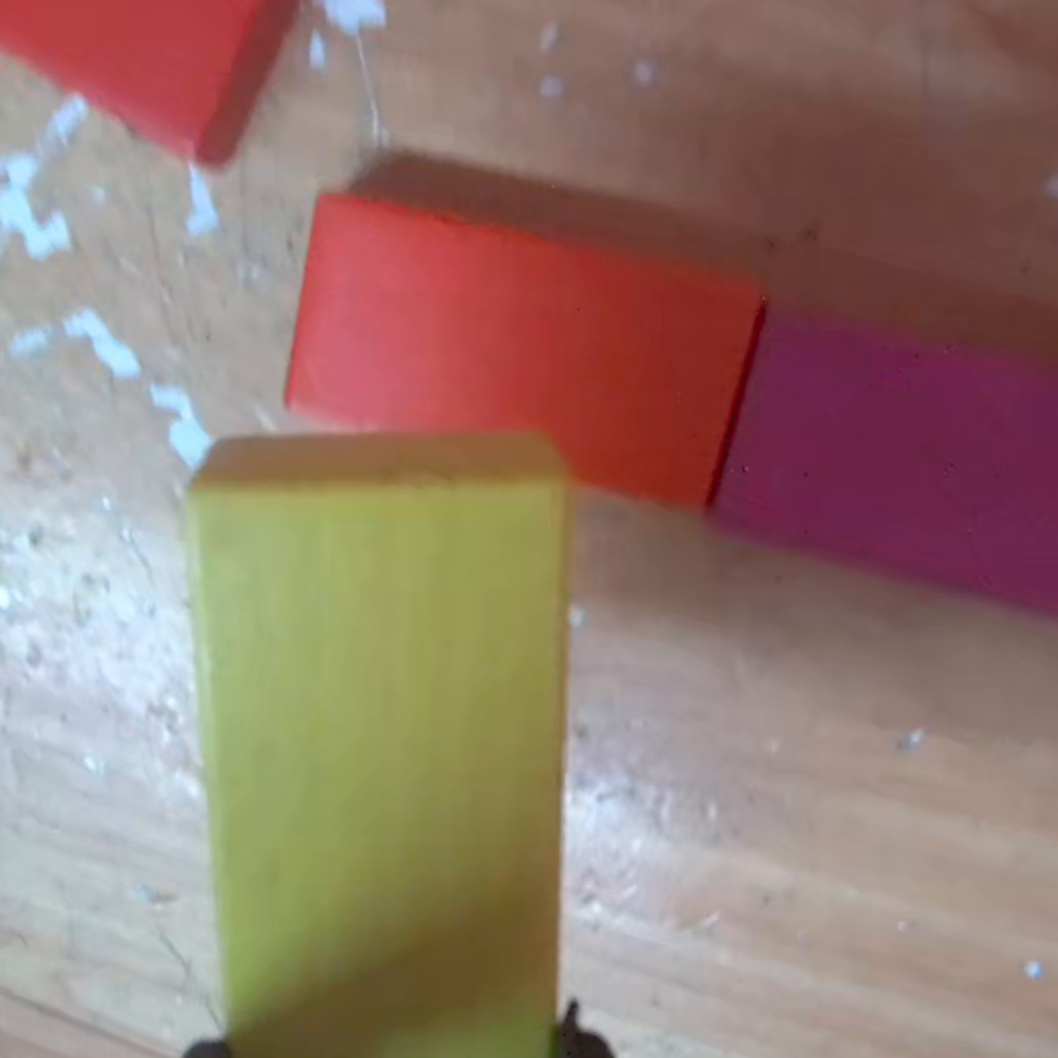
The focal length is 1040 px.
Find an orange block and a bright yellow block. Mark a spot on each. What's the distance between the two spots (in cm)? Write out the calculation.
Orange block: pixel (463, 325), depth: about 13.6 cm
Bright yellow block: pixel (382, 555), depth: about 7.6 cm
Gap in the image plane: about 2.7 cm
Depth gap = 13.6 - 7.6 = 6.0 cm
Distance = sqrt(gap in the image plane^2 + depth gap^2) = sqrt(2.7^2 + 6.0^2) = 6.6 cm
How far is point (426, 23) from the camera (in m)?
0.144
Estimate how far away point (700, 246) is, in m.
0.144
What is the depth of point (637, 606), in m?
0.155
